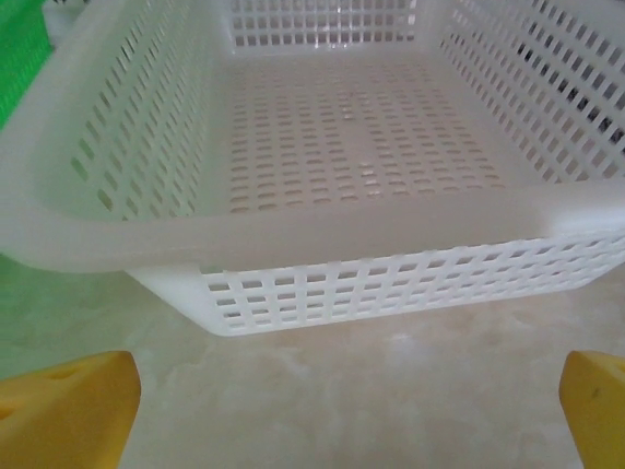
1. Toward the white basket at (x=254, y=113), does the green basket at (x=18, y=39) need to move up or down in the image?
down
2. Keeping the white basket at (x=254, y=113) where it is, which way must the green basket at (x=18, y=39) be moved to reach it, right or left?
right
3. Taking the green basket at (x=18, y=39) as the reference, is the white basket at (x=254, y=113) farther or closer from the camera's point of view?
farther
